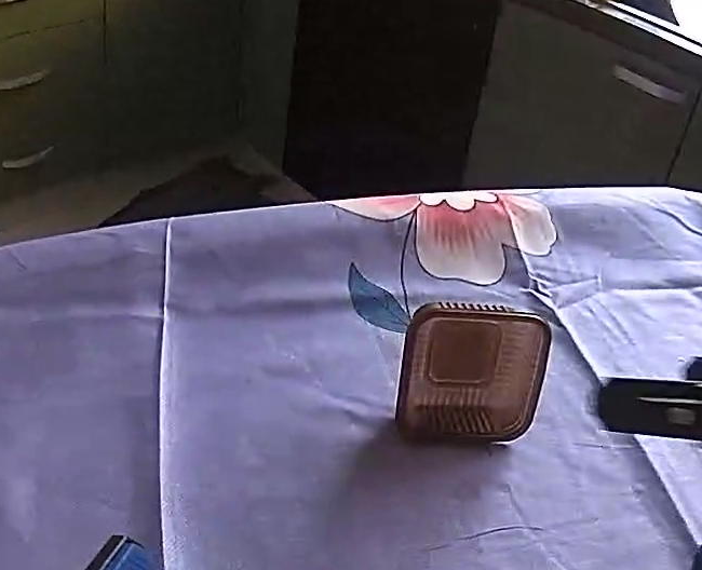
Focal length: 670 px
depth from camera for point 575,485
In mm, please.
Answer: 302mm
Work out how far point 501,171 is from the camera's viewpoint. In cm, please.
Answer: 121.4cm
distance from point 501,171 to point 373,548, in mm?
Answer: 1039mm
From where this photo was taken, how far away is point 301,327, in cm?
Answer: 37.1cm
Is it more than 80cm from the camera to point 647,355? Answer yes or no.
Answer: No
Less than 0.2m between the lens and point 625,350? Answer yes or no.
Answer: No
